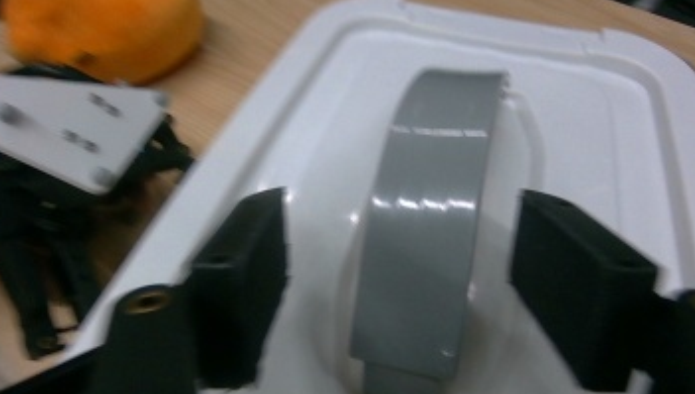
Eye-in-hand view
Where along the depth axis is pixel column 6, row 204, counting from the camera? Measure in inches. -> Its depth is about 7.3 inches.
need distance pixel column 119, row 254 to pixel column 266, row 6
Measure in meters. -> Looks like 0.308 meters.
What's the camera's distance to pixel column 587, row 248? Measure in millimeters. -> Its depth is about 76 millimeters.
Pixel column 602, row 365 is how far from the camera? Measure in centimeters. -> Its depth is about 7.5 centimeters.
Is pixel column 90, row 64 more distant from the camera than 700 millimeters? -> no
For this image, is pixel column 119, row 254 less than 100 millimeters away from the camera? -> no
